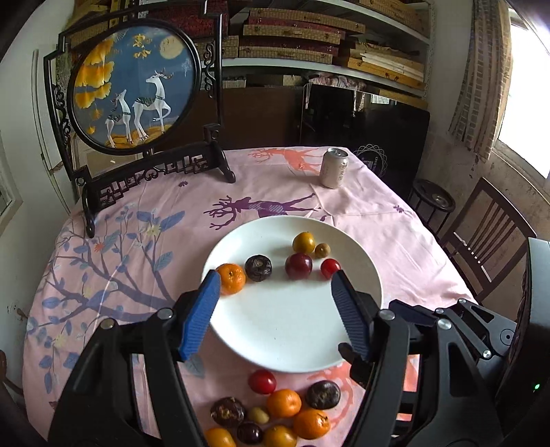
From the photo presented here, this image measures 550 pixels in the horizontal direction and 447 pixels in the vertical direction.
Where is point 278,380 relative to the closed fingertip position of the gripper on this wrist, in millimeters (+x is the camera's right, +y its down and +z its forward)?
(5, 160, 68)

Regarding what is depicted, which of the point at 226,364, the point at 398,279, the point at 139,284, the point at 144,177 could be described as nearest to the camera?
the point at 226,364

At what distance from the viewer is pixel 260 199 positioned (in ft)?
1.508

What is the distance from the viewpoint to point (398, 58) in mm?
910

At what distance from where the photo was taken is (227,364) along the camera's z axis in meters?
0.209

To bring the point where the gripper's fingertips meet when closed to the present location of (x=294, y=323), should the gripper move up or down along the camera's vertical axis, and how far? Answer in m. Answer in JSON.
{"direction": "down", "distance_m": 0.104}

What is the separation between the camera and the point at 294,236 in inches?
14.34

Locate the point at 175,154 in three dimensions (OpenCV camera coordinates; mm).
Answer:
(-238, -152, 449)

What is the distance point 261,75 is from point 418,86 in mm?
1123

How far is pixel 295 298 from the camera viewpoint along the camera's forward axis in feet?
0.929

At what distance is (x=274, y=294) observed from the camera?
286mm

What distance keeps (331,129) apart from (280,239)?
3.220 feet

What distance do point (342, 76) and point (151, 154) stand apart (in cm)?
122.2

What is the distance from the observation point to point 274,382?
0.183 m

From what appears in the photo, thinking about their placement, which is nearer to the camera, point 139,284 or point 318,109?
point 139,284

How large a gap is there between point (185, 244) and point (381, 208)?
423 mm

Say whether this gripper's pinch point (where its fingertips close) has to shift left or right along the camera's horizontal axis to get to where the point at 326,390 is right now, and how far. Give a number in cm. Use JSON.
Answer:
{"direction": "right", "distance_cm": 5.8}

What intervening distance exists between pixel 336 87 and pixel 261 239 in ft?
3.382

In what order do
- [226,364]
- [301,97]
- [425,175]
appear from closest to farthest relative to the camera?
[226,364] < [301,97] < [425,175]

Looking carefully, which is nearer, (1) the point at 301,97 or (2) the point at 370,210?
(2) the point at 370,210

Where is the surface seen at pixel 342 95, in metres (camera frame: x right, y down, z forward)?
(0.376, -0.683, 0.987)

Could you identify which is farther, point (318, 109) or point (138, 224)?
point (318, 109)

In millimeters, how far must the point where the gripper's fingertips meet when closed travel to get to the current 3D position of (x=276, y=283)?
180

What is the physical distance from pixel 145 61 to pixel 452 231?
3.754 feet

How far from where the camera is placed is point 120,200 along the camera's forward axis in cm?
42.1

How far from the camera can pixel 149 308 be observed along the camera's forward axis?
0.248 meters

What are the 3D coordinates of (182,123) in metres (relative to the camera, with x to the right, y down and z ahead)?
(-0.216, -0.221, 0.422)
